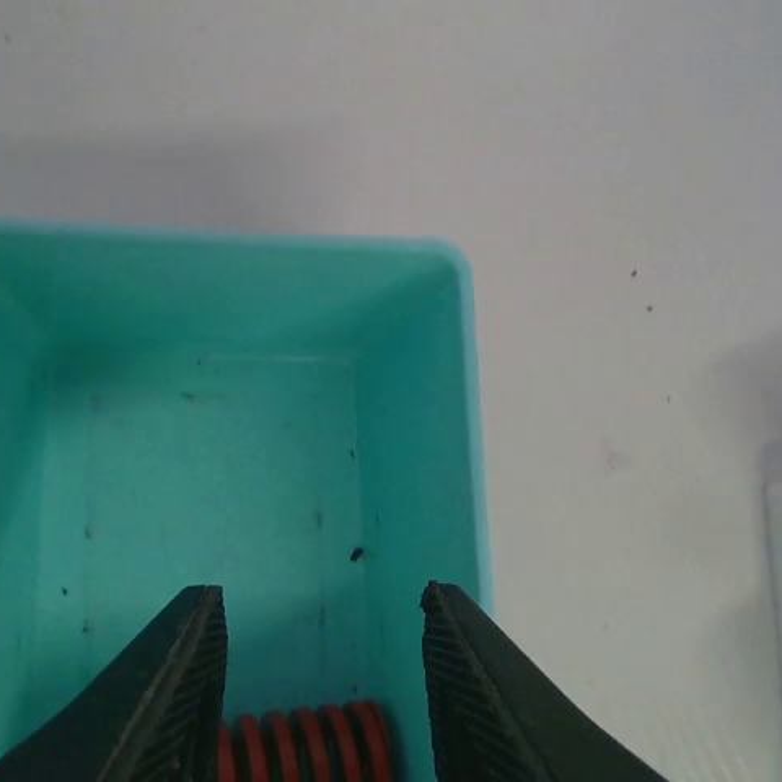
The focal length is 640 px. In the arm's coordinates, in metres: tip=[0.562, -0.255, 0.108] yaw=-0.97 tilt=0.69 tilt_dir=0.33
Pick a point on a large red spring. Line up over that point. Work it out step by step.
Large red spring: pixel (326, 745)
Going straight down, the gripper lands at: (253, 585)
Error right in the image ~ 0.016 m
Error up in the image ~ -0.037 m
Image right, in the arm's axes = (cos(yaw), sin(yaw)) = (cos(-0.97), sin(-0.97)) = (0.565, -0.825)
Image up, in the arm's axes = (-sin(yaw), cos(yaw)) = (0.825, 0.565)
Move = error right * image right + error up * image up = 0.016 * (0.565, -0.825) + (-0.037) * (0.825, 0.565) = (-0.021, -0.034) m
New position = tip + move = (0.562, -0.255) + (-0.021, -0.034) = (0.541, -0.289) m
Distance to move = sqrt((-0.021)**2 + (-0.034)**2) = 0.040 m
Lined up to begin with (within 0.02 m)? 0.040 >= 0.02, so no
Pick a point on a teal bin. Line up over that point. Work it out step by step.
Teal bin: pixel (152, 414)
Going straight down, the gripper lands at: (253, 585)
Error right in the image ~ -0.029 m
Error up in the image ~ 0.048 m
Image right, in the arm's axes = (cos(yaw), sin(yaw)) = (cos(-0.97), sin(-0.97)) = (0.565, -0.825)
Image up, in the arm's axes = (-sin(yaw), cos(yaw)) = (0.825, 0.565)
Move = error right * image right + error up * image up = -0.029 * (0.565, -0.825) + 0.048 * (0.825, 0.565) = (0.023, 0.051) m
New position = tip + move = (0.562, -0.255) + (0.023, 0.051) = (0.585, -0.204) m
Distance to move = sqrt(0.023**2 + 0.051**2) = 0.056 m
Lined up to begin with (within 0.02 m)? 0.056 >= 0.02, so no
